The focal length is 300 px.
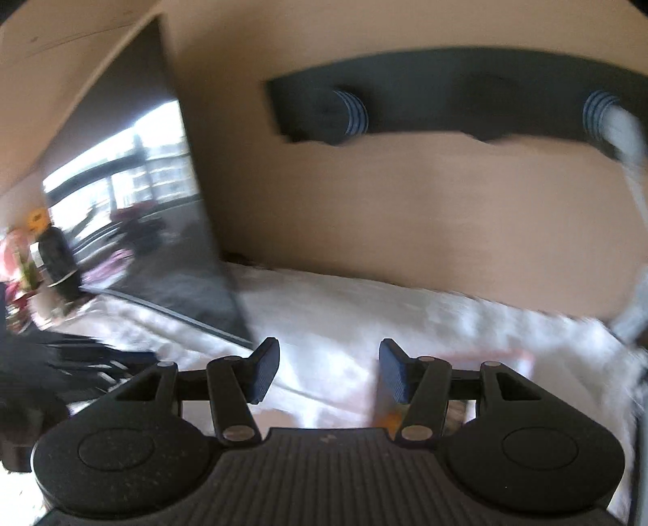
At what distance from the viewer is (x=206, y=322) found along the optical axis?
0.417 meters

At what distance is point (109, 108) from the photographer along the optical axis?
0.886 ft

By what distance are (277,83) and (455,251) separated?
280 mm

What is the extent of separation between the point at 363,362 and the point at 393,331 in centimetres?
5.7

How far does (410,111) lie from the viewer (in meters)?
0.250

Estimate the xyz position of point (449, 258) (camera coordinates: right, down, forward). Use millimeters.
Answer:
(144, -19, 347)

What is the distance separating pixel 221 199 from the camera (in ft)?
1.476

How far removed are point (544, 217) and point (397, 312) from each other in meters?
0.215

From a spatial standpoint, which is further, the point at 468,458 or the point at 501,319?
the point at 501,319

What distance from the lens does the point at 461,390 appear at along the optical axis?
0.272 ft

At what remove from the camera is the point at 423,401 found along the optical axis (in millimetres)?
69

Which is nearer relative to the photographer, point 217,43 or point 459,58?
point 459,58

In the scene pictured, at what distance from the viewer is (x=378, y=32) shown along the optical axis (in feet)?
0.715

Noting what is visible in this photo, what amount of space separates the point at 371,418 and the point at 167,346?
37.7 centimetres

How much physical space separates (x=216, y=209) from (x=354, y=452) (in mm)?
480

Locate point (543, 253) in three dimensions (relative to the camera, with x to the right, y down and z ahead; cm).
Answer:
(24.0, -2.3, 28.1)

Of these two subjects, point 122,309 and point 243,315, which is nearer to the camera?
point 243,315

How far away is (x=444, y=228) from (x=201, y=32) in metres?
0.402

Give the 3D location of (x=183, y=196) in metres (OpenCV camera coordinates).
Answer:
(-0.155, -0.083, 0.293)

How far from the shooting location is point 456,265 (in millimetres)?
348

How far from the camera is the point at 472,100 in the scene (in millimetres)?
214

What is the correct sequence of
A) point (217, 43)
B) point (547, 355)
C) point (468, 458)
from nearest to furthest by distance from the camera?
point (468, 458), point (217, 43), point (547, 355)

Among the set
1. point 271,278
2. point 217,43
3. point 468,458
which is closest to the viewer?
point 468,458
